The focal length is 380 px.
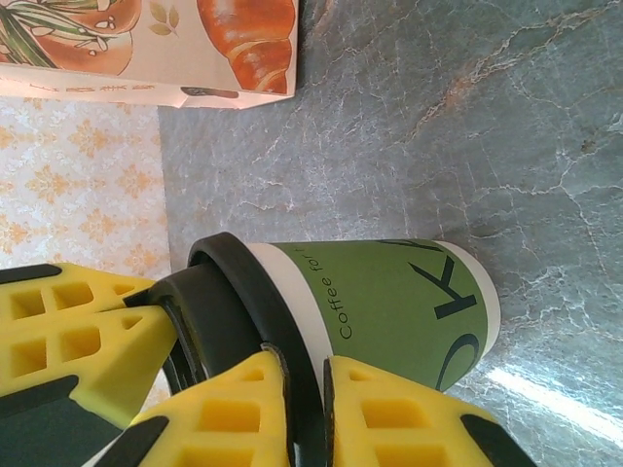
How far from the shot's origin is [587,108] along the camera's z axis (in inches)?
4.46

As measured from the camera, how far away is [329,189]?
222 mm

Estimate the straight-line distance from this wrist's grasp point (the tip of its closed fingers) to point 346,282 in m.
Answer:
0.027

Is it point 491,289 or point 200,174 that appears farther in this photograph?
point 200,174

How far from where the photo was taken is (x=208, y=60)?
0.208 meters

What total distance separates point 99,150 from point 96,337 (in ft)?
2.010

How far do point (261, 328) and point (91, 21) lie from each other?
0.178 m

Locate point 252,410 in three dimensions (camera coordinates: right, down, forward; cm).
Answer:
(-1.2, 3.4, 7.1)

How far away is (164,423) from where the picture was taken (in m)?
0.061

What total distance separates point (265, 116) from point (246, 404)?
23.1 cm

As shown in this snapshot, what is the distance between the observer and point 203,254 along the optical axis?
0.112 metres

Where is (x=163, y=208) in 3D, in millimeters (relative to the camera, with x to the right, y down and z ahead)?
(-224, -32, 558)

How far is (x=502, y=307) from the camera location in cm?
14.6

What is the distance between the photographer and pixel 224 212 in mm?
361

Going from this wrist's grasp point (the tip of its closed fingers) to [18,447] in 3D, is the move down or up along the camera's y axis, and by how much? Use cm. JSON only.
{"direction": "down", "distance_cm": 1.9}

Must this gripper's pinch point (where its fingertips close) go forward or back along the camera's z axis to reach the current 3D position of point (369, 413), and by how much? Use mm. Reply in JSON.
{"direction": "back", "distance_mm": 25}

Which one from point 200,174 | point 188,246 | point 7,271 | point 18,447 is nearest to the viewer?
point 18,447

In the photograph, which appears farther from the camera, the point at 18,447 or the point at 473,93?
the point at 473,93

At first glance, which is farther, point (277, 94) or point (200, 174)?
point (200, 174)

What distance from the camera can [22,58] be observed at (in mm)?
165

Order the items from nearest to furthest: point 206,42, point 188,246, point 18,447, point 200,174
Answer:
point 18,447, point 206,42, point 200,174, point 188,246

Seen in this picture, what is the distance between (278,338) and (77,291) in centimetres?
7.7

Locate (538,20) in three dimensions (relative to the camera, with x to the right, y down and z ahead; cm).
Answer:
(7.1, -6.7, 12.0)

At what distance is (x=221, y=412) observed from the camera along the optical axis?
0.231 ft

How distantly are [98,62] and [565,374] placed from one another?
0.775 ft

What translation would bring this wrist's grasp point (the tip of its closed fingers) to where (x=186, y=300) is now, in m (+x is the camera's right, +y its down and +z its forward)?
(-0.033, -0.017, 0.004)

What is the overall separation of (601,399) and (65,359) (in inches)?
6.41
